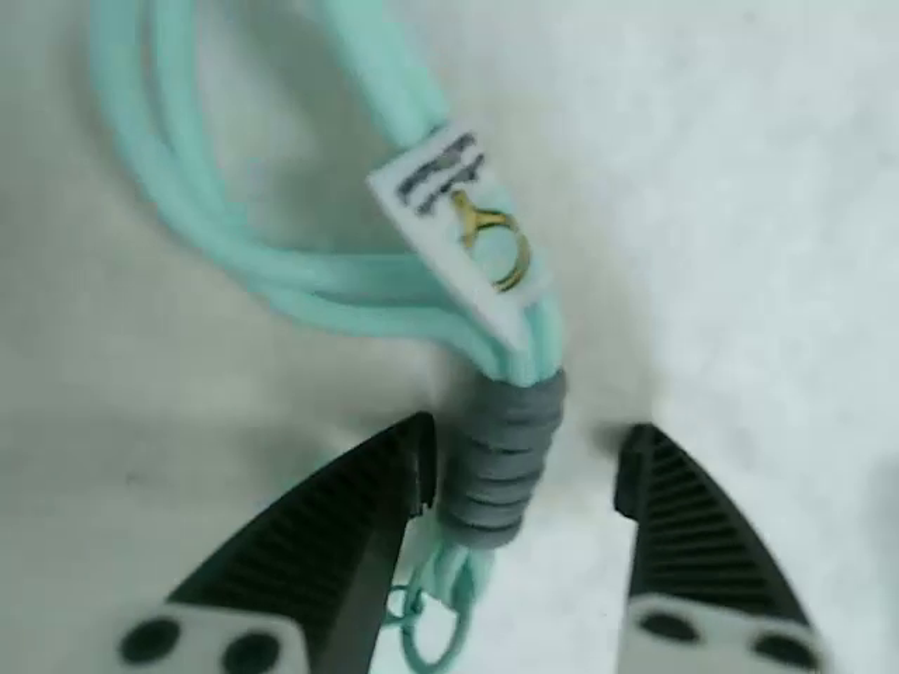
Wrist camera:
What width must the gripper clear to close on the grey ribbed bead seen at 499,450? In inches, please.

0.8 inches

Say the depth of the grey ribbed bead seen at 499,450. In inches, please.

5.0 inches

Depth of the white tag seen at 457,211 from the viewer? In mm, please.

100 millimeters

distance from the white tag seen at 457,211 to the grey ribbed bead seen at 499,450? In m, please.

0.050 meters

